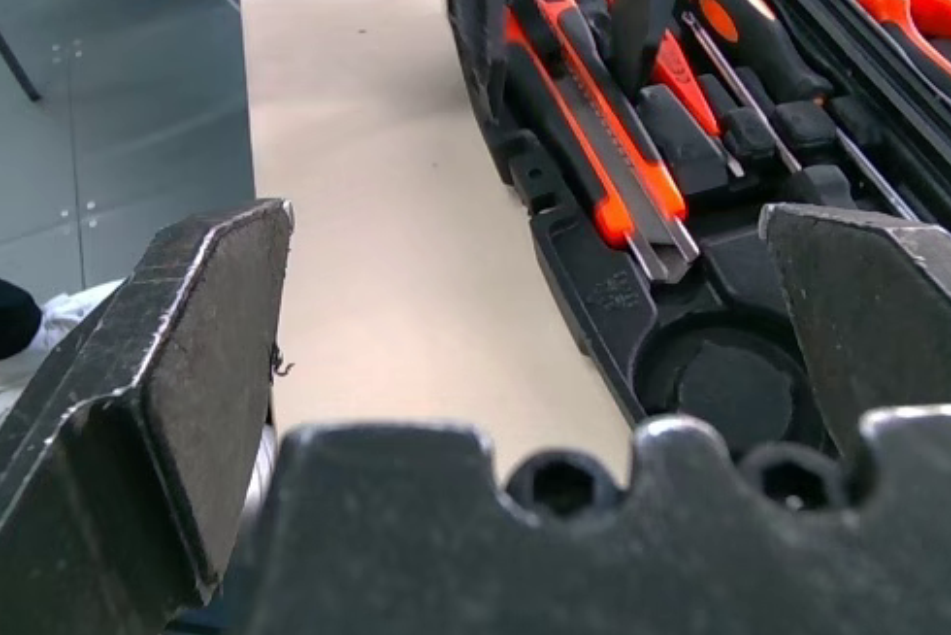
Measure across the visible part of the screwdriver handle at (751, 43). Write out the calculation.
True size ≈ 1.7 cm
Edges: (734, 57), (778, 21)
Size in the image = sqrt((778 - 734)^2 + (57 - 21)^2) = 57 px
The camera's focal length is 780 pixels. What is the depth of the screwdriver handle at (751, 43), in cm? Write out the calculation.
Distance from the camera = focal length * true size / size in the image = 780 * 1.7 / 57 = 23.3 cm
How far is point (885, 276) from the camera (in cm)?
7.6
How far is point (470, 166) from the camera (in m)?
0.262
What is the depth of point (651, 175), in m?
0.203
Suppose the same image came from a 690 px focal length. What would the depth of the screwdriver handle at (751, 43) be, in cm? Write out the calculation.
Distance from the camera = focal length * true size / size in the image = 690 * 1.7 / 57 = 20.6 cm
